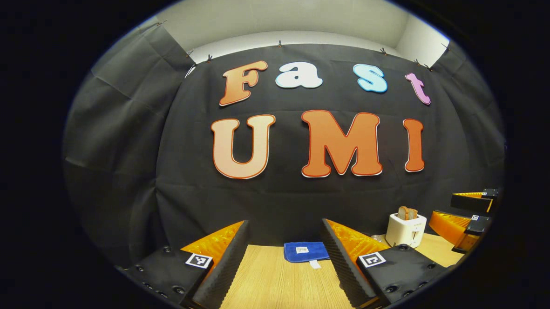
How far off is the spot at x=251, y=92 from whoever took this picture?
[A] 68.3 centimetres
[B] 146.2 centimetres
A
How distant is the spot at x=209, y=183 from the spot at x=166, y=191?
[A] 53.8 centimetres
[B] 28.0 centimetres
B
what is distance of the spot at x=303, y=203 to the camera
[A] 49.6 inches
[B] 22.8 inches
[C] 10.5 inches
B
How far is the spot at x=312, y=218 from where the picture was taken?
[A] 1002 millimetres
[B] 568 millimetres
B
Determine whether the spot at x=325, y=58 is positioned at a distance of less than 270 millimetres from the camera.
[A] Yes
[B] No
B
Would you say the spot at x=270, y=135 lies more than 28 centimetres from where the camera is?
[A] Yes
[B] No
A
